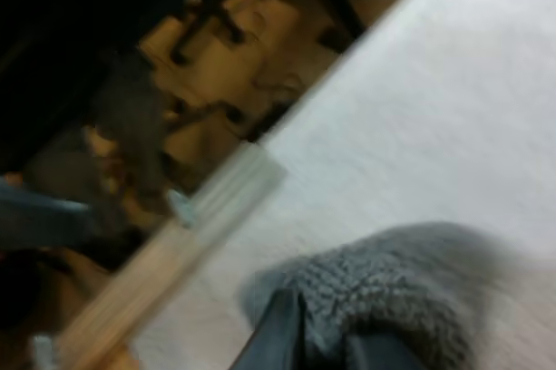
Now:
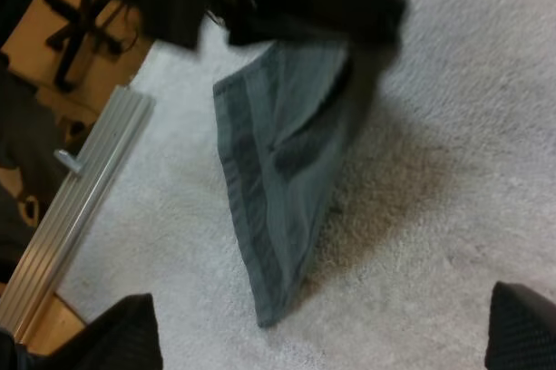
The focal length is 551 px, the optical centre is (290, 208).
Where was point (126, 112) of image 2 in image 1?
[252, 175]
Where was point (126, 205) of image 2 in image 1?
[228, 281]
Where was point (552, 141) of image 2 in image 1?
out of view
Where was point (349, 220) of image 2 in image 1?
out of view
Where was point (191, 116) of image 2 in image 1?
[323, 210]
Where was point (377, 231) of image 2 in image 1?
out of view
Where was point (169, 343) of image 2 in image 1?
out of view
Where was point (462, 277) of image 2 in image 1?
out of view
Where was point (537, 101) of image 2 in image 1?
out of view
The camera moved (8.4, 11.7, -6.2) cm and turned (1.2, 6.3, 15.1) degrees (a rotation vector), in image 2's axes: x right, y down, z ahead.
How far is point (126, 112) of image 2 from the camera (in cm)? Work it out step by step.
Same point in image 1: (252, 175)
Lens distortion: small
Corrected for the turn = (252, 175) rotated by (-1.2, -6.3, -15.1) degrees = (185, 205)
Shift in y = 205 − 112 = 93 px
Pixels from centre = 205 − 208 = -3 px
Depth = (focal length × move down − pixels from centre × move ahead) ÷ shift = (551 × 11.7 − (-3) × (-6.2)) ÷ 93 = (6446.7 − 18.6) ÷ 93 = 6428.1 ÷ 93 = 69.1 cm
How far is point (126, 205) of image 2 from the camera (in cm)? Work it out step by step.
Same point in image 1: (228, 281)
Lens distortion: small
Corrected for the turn = (228, 281) rotated by (-1.2, -6.3, -15.1) degrees = (189, 316)
Shift in y = 316 − 205 = 111 px
Pixels from centre = 316 − 208 = 108 px
Depth = (focal length × move down − pixels from centre × move ahead) ÷ shift = (551 × 11.7 − 108 × (-6.2)) ÷ 111 = (6446.7 − (-669.6)) ÷ 111 = 7116.3 ÷ 111 = 64.1 cm
